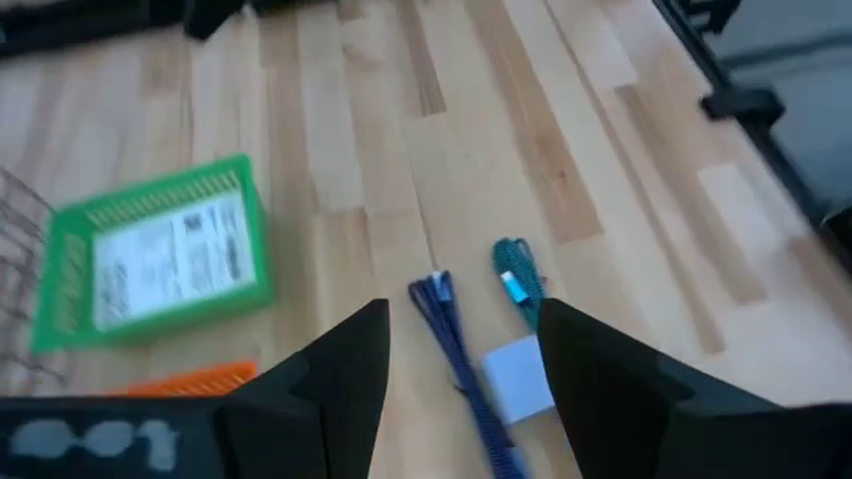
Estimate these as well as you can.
To reach the orange slotted bin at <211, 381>, the hand has to go left.
I can touch the small pale blue-white square block at <513, 366> with my fingertips by moving 4.1 cm to the right, 10.6 cm down and 12.7 cm forward.
The z-distance from the camera to the orange slotted bin is 25.4 cm.
